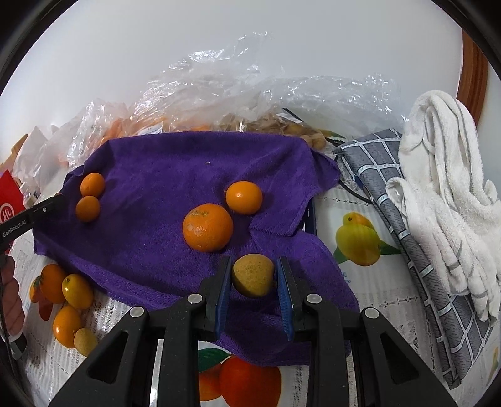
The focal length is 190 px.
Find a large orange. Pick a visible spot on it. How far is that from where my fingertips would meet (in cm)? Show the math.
Where the fingertips would meet: pixel (255, 265), depth ≈ 12.9 cm
Large orange: pixel (207, 227), depth ≈ 14.0 cm
Ahead = object depth - fingertip depth = 14.0 - 12.9 = 1.1 cm
Right of the fingertips ≈ -3.5 cm
Down from the fingertips ≈ -2.6 cm
Total distance = √(ahead² + right² + down²) = √(1.1² + (-3.5)² + (-2.6)²) = 4.5 cm
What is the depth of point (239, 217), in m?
0.18
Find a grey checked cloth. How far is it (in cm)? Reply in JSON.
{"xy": [397, 221], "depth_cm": 14.6}
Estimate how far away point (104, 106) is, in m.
0.25
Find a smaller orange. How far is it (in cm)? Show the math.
Location: (243, 197)
Opposite edges: (225, 194), (262, 201)
Size in pixels = √((262 - 225)² + (201 - 194)²) = 38 px
Real size ≈ 3.4 cm
Depth = focal length · real size / size in pixels = 190 · 3.4 / 38 = 17.0 cm
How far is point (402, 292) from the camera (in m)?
0.12
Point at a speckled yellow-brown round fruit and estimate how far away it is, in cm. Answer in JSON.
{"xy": [253, 275], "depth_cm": 10.1}
